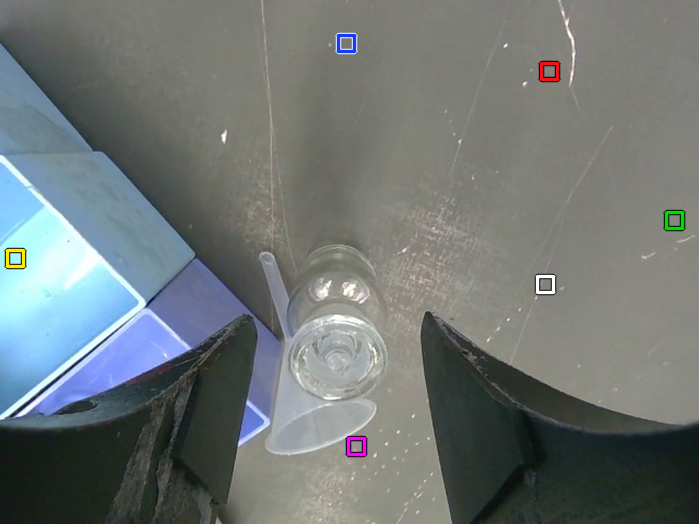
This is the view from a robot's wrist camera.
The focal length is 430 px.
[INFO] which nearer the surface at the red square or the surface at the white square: the surface at the red square
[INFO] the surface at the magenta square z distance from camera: 283 millimetres
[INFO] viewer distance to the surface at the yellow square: 230 millimetres
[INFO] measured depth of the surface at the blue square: 208 millimetres
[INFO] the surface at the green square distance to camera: 243 millimetres
